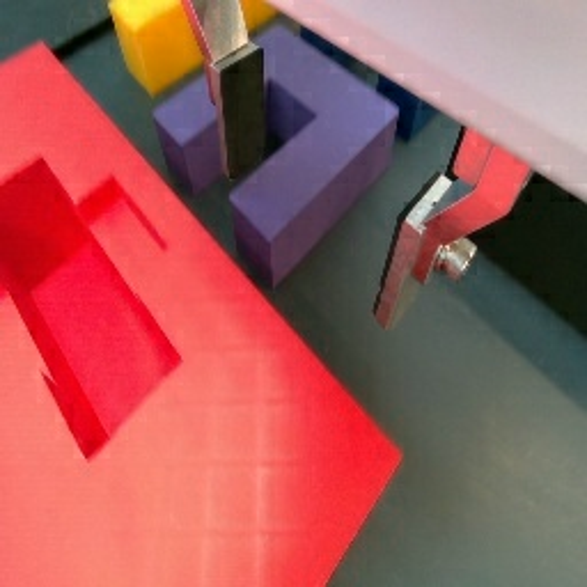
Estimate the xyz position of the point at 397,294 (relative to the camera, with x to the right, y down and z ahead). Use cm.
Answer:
(3.8, 0.0, 12.4)

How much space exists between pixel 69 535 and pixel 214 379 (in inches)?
1.88

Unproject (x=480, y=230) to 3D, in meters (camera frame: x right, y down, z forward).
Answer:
(0.102, -0.026, 0.188)

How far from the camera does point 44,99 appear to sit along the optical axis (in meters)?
0.17

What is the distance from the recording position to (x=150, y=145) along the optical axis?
0.770ft

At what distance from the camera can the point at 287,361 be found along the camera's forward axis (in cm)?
11.2

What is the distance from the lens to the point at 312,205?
0.17 metres

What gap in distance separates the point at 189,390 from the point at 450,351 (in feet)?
0.41

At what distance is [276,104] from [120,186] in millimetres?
111

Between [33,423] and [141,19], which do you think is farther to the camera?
[141,19]

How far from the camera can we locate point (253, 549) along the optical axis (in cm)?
9.1

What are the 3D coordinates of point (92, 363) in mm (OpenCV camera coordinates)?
(-88, 23, 163)

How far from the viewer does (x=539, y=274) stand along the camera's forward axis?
0.17 meters

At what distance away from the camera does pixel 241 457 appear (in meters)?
0.10

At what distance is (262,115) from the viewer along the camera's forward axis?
0.548 feet

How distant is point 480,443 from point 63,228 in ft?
0.68

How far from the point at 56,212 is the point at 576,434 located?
0.811 feet

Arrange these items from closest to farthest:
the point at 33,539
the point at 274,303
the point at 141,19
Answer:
the point at 33,539, the point at 274,303, the point at 141,19

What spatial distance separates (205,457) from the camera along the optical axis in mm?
101

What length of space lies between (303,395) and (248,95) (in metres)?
0.10

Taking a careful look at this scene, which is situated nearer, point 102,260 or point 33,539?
point 33,539

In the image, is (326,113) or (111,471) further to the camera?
(326,113)

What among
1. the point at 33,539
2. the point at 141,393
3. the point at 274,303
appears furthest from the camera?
the point at 274,303
